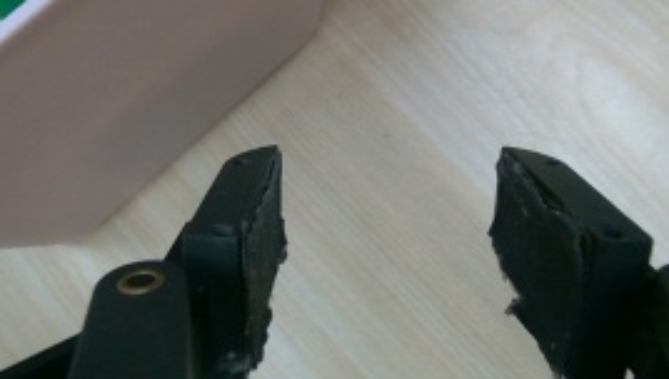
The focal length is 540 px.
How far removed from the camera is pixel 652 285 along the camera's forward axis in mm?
69

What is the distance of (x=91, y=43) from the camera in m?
0.11

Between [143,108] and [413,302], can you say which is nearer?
[143,108]

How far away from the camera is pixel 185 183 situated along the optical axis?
0.22 meters

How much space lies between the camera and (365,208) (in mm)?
213

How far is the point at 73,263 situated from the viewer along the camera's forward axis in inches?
8.45

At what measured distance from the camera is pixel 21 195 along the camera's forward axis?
143 mm

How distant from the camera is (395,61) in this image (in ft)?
0.71

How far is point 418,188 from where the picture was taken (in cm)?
21.3

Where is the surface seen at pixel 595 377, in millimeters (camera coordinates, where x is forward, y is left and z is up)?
(77, -37, -26)

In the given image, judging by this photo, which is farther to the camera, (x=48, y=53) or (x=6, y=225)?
(x=6, y=225)

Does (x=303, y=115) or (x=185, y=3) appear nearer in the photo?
(x=185, y=3)

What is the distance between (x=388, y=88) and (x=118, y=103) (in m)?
0.11

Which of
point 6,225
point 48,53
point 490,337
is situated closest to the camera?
point 48,53

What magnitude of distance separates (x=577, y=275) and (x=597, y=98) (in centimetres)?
16.6

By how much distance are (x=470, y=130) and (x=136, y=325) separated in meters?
0.17

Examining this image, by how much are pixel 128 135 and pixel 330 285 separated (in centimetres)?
9.4

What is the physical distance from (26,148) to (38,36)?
0.04 meters

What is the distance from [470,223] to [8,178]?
0.15m

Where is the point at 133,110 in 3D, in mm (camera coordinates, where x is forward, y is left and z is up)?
(150, 56, 22)

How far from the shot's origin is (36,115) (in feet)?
0.38

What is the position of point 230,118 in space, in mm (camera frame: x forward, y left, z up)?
(218, 42, 29)

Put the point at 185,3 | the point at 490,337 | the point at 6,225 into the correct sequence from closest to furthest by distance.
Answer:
the point at 185,3 → the point at 6,225 → the point at 490,337
